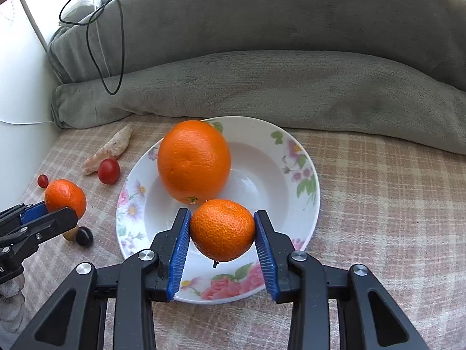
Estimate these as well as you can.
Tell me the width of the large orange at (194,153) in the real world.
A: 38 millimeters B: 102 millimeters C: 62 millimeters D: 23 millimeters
C
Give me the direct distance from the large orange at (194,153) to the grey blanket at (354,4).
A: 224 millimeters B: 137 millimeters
A
